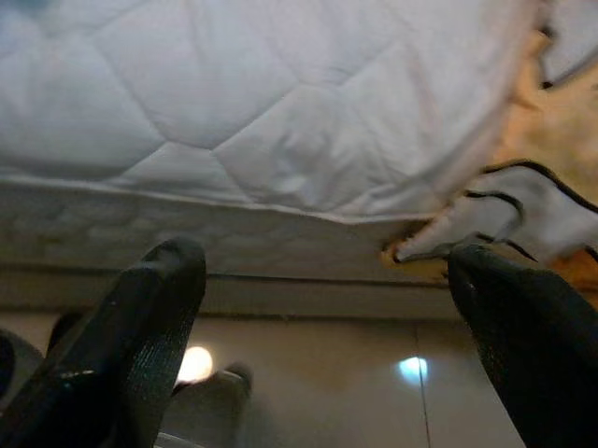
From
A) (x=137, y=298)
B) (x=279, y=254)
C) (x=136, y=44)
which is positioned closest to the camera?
(x=137, y=298)

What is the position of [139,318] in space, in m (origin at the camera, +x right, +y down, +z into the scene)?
(-0.027, 0.016, 0.063)

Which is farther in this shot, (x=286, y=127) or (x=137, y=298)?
(x=286, y=127)

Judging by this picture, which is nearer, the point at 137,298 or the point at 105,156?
the point at 137,298

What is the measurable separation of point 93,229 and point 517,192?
40.0cm

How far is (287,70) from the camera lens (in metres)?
0.301

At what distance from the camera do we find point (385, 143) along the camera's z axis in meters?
0.314

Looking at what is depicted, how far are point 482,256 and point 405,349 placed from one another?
0.755 meters

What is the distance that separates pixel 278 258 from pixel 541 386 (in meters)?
0.377

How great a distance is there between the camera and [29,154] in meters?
0.285

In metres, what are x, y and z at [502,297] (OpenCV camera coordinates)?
(0.042, 0.016, 0.078)

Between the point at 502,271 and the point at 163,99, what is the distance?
0.886 ft

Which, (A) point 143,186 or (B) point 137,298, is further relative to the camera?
(A) point 143,186

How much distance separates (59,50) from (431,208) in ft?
1.081

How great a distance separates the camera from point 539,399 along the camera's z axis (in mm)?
70

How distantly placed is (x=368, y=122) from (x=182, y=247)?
0.251 meters

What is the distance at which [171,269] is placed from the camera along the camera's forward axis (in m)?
0.077

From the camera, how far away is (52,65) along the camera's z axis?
0.908ft

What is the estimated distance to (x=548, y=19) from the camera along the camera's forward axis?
1.019ft

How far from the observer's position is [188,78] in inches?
11.26

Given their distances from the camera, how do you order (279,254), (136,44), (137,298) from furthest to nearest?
(279,254) → (136,44) → (137,298)

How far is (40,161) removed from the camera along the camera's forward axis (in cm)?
28.9

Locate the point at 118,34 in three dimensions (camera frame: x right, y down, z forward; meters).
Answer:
(-0.138, -0.143, 0.286)
